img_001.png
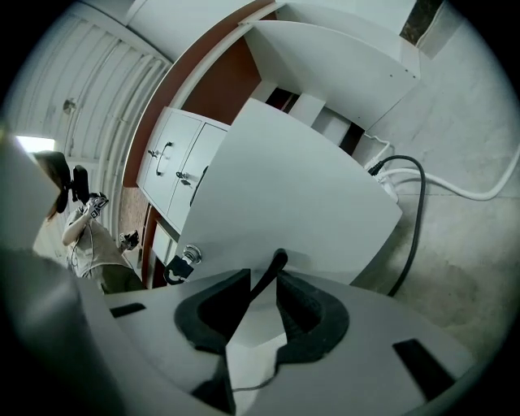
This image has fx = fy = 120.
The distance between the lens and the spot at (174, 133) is 29.2 cm.
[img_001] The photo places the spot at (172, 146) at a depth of 29.8 cm.
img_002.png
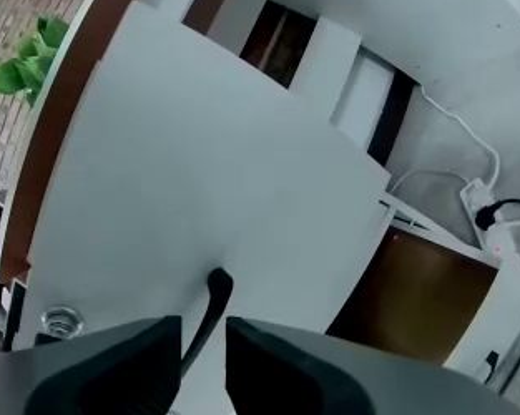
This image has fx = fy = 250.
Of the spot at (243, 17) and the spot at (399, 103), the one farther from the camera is the spot at (399, 103).
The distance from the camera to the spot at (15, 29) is 62.8 cm.
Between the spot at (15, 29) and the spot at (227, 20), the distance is 100.8 cm.
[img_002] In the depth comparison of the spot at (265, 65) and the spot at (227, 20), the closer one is the spot at (227, 20).
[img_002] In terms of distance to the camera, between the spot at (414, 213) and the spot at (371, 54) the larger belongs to the spot at (371, 54).
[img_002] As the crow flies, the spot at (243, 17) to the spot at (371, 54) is 47.2 cm.
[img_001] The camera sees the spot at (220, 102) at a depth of 47.5 cm.
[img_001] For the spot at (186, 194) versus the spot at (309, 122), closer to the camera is the spot at (186, 194).
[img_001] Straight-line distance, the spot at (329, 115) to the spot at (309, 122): 21.8 cm.
